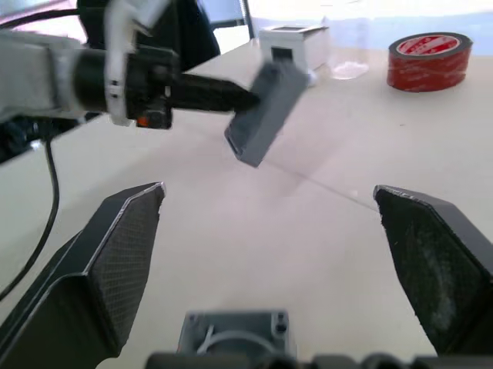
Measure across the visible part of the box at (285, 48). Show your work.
True size: about 13.4 cm
Edge pixels: (261, 48), (328, 48)
Apparent size = 328 - 261 = 67 px
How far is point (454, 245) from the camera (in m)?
0.06
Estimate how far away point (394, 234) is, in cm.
8.9
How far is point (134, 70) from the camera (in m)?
0.22
